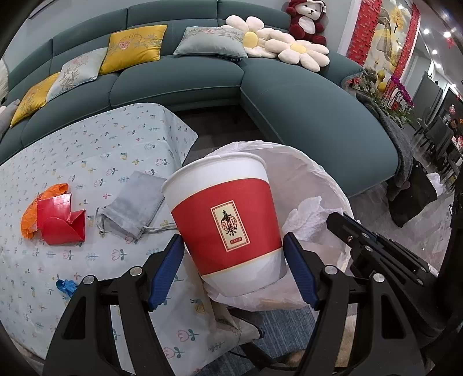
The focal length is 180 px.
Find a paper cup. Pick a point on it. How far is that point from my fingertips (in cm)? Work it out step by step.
Where the fingertips would meet: pixel (231, 234), depth ≈ 13.1 cm
Paper cup: pixel (219, 200), depth ≈ 10.1 cm
Ahead = object depth - fingertip depth = 10.1 - 13.1 = -3.0 cm
Right of the fingertips ≈ -0.7 cm
Down from the fingertips ≈ -2.8 cm
Distance = √(ahead² + right² + down²) = √((-3.0)² + (-0.7)² + (-2.8)²) = 4.2 cm
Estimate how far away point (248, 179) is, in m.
0.109
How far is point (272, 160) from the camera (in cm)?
30.9
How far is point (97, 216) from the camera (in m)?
0.204
